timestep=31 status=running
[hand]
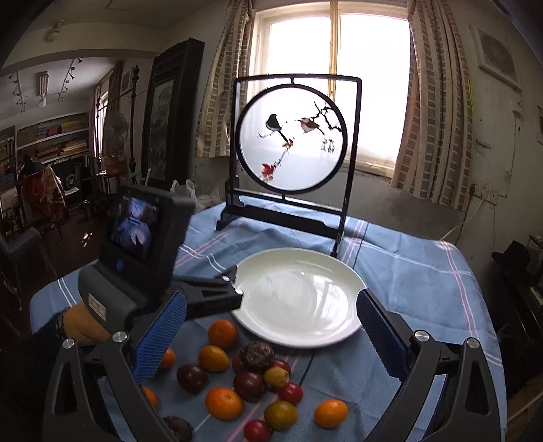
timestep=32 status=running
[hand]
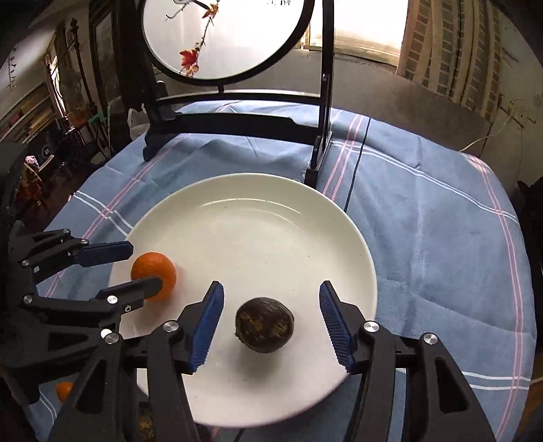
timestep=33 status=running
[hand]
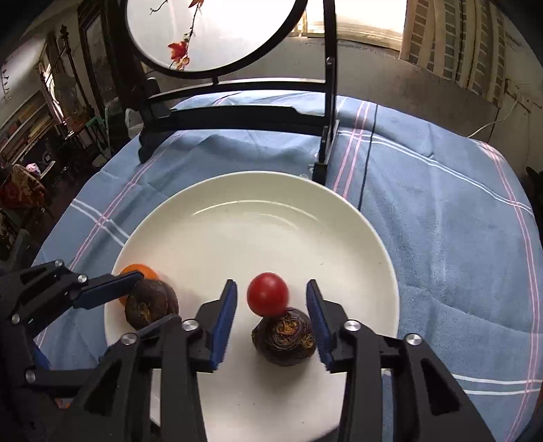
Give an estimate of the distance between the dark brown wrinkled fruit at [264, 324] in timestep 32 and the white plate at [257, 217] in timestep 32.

~132 mm

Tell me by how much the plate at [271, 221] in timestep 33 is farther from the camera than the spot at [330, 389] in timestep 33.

~104 mm

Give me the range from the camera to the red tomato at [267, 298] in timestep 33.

~125 mm

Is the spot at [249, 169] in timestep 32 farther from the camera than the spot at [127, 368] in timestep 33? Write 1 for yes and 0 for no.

1

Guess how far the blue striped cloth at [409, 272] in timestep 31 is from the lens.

~447 mm

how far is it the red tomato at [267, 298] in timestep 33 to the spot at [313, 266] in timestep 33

~70 mm

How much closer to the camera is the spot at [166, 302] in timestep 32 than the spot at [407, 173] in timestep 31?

680 mm

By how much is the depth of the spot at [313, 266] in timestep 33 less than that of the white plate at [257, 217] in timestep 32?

58 mm

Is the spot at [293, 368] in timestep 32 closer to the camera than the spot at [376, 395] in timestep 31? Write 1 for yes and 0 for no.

1

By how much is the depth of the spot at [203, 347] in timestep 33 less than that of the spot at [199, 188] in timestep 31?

1608 mm

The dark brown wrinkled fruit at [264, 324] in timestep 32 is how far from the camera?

~129 mm

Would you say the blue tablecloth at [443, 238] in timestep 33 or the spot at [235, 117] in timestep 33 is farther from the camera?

the spot at [235, 117] in timestep 33

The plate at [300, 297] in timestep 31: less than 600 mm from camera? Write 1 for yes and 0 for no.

1

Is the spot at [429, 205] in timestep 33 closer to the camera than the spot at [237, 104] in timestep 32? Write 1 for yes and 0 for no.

1

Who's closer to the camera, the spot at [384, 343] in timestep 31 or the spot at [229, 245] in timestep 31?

the spot at [384, 343] in timestep 31

